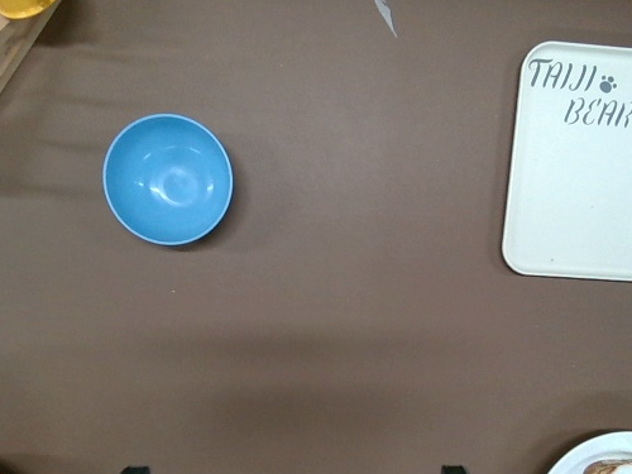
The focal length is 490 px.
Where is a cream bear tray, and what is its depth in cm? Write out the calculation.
Pixel: (618, 196)
Opposite edges: (615, 278), (629, 49)
Size in pixels = sqrt((629 - 615)^2 + (278 - 49)^2) = 229 px
True size ≈ 26.6 cm
Distance = focal length * true size / size in pixels = 490 * 26.6 / 229 = 56.9 cm
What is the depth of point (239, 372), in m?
0.594
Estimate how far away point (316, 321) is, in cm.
58.9
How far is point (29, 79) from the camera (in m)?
0.542
